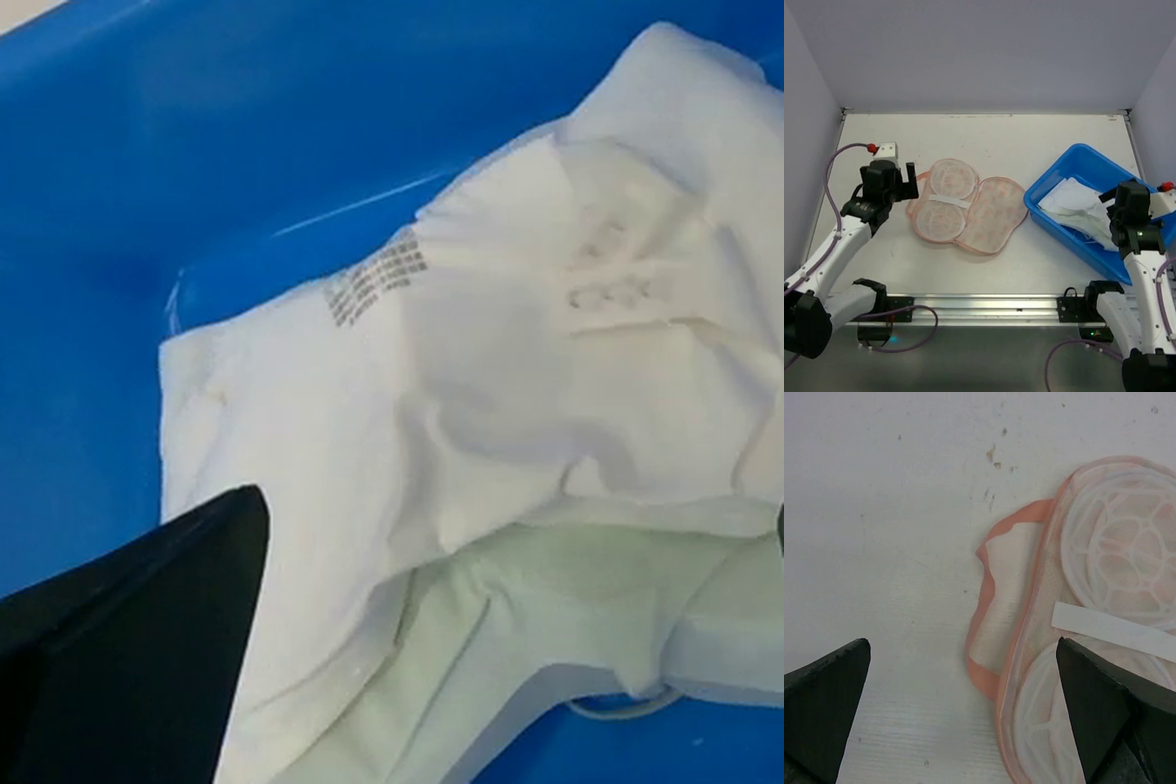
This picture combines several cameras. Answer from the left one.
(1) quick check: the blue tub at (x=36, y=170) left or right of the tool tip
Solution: Left.
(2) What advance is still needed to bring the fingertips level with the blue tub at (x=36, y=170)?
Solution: 153 millimeters.
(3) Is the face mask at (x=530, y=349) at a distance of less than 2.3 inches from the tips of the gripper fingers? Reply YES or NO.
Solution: NO.
